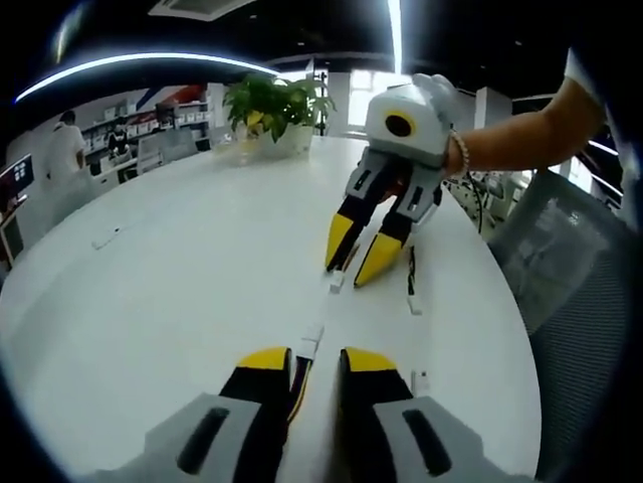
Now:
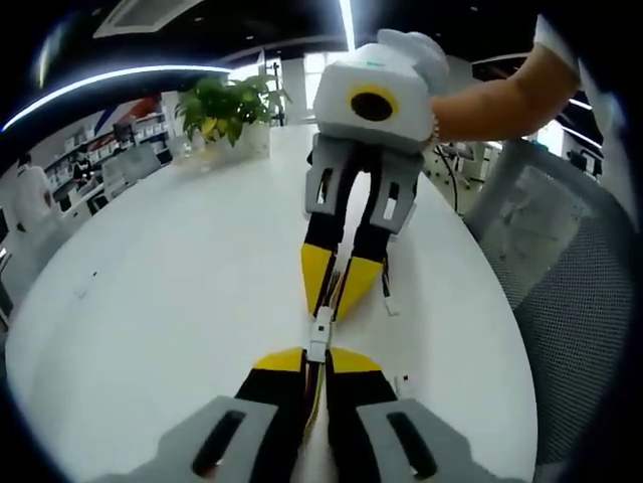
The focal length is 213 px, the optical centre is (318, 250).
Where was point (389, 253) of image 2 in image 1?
[416, 255]
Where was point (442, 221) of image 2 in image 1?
[468, 241]
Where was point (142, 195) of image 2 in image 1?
[176, 173]
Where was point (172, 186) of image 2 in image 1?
[208, 170]
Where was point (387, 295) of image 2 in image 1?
[411, 293]
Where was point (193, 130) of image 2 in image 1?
[237, 122]
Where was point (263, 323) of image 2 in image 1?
[284, 299]
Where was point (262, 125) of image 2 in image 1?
[305, 128]
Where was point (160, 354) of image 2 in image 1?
[167, 311]
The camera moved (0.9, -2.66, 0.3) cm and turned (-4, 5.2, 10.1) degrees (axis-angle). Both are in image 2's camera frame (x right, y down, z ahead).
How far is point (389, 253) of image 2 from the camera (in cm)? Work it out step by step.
Match in image 1: (416, 255)
Lens distortion: too large to triangulate
Estimated depth ≈ 22.3 cm
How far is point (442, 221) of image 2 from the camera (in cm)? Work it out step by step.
Match in image 1: (468, 241)
Lens distortion: too large to triangulate
Estimated depth ≈ 27.2 cm
